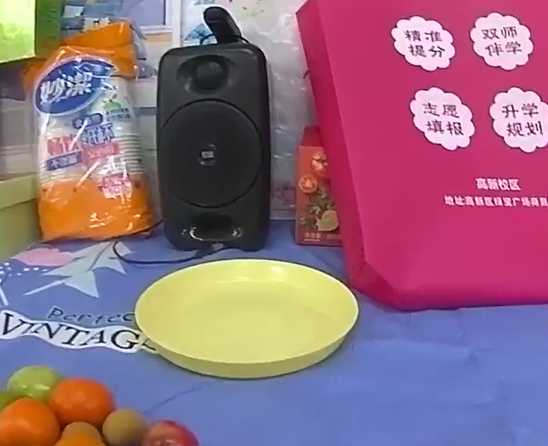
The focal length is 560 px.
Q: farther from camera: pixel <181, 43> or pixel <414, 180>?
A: Pixel <181, 43> is the more distant one.
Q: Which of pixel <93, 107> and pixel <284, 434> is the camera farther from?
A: Pixel <93, 107> is deeper.
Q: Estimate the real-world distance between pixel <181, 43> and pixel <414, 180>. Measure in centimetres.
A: My estimate is 36.6 cm.
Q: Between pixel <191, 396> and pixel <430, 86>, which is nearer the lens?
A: Pixel <191, 396> is closer.
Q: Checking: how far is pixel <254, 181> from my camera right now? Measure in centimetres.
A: It's about 61.0 cm away.
